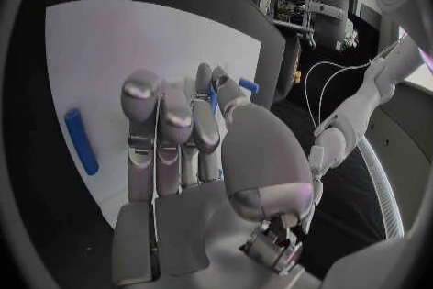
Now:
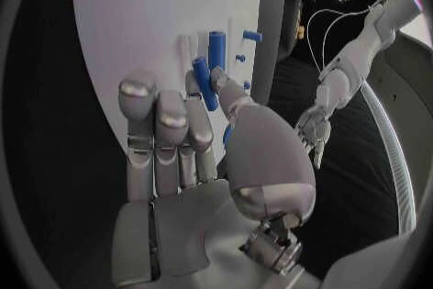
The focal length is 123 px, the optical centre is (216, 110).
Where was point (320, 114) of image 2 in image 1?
[312, 171]
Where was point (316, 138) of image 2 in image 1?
hidden
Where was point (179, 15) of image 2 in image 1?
[169, 57]
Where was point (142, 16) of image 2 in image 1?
[125, 54]
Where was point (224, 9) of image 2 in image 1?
[221, 55]
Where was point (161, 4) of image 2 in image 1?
[149, 42]
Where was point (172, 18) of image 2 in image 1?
[161, 61]
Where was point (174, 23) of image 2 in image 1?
[162, 66]
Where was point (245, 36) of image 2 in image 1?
[241, 84]
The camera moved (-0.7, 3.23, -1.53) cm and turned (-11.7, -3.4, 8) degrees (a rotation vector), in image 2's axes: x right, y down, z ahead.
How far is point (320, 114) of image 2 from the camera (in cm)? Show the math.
Same point in image 1: (312, 171)
Lens distortion: too large to triangulate
Depth ≈ 28.2 cm
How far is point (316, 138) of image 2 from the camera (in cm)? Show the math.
Same point in image 1: hidden, so can't triangulate
Depth ≈ 27.5 cm
